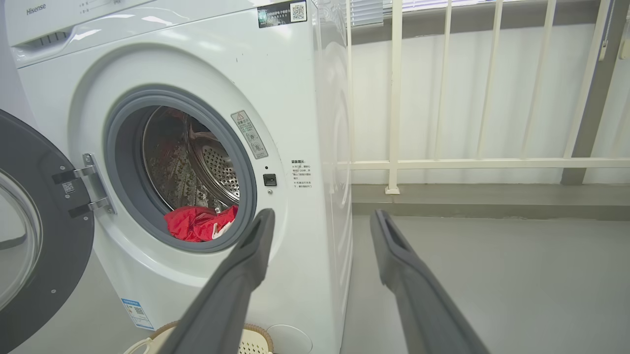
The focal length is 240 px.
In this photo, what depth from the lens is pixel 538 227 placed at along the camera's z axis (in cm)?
101.6

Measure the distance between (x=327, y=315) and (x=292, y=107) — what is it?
406mm

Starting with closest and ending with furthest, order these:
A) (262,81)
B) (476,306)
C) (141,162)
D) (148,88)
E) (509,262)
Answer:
(262,81) < (148,88) < (141,162) < (476,306) < (509,262)

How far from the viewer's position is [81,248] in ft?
1.597

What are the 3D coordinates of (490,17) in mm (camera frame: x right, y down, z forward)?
(790, -797, 1026)

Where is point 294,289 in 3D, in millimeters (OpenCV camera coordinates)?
(-40, 189, 484)

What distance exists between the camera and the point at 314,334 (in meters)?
0.523

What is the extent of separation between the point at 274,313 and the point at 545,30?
4.745 ft

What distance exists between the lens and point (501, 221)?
42.94 inches

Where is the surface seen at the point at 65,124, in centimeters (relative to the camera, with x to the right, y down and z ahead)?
(-48.9, -14.1, 45.5)

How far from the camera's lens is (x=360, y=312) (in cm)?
71.0

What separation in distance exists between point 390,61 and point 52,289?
1.442 m

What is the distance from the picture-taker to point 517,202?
43.23 inches

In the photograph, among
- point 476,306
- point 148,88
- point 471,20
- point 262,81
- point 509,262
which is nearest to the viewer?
point 262,81

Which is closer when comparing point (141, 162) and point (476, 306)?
point (141, 162)

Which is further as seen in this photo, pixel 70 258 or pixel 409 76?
pixel 409 76

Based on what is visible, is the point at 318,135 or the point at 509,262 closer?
the point at 318,135

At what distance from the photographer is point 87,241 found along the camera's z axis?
499mm

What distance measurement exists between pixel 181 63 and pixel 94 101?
219 mm

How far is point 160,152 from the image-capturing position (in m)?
0.695

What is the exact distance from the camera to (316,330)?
51.8 cm

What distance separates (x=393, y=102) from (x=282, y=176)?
97.3cm

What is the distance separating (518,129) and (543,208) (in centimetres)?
39.2
